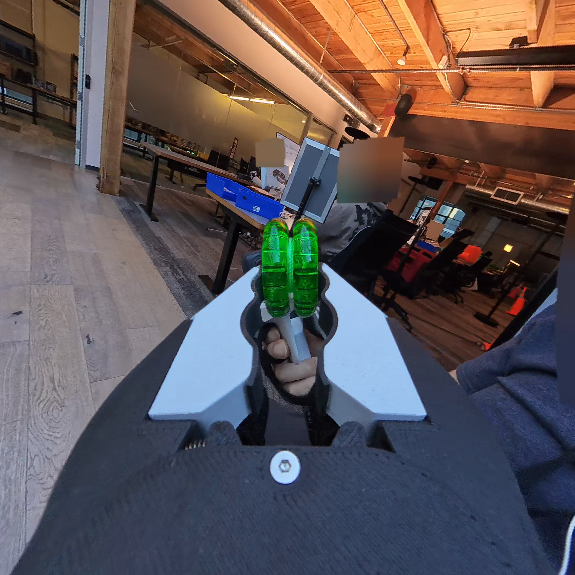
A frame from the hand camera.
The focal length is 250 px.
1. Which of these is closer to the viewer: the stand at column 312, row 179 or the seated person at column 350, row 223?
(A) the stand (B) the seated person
A
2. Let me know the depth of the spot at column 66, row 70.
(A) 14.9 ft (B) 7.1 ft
A
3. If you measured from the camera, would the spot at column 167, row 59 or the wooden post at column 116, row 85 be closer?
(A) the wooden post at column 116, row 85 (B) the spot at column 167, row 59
A
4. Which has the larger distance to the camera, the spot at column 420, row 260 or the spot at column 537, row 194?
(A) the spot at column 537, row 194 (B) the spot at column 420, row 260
A
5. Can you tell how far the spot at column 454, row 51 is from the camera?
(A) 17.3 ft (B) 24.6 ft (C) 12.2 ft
C
